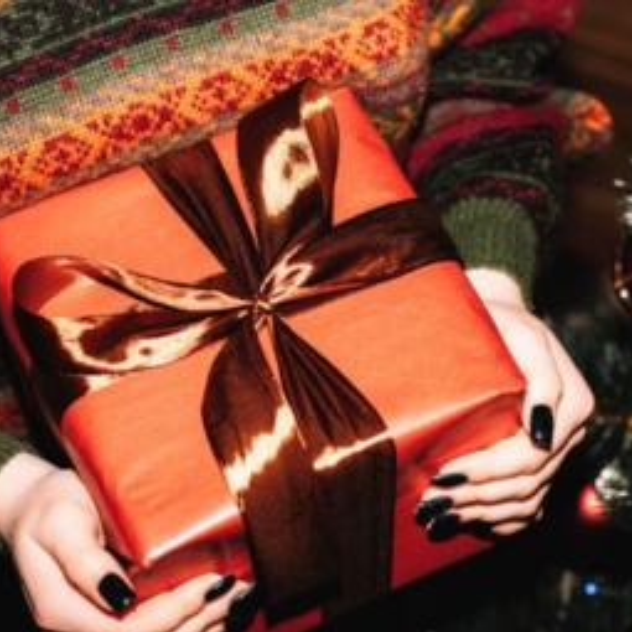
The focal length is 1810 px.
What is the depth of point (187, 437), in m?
0.89
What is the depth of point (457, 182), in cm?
112.3
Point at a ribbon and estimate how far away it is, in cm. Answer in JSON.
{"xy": [249, 407], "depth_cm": 89.4}
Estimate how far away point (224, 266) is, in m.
0.94
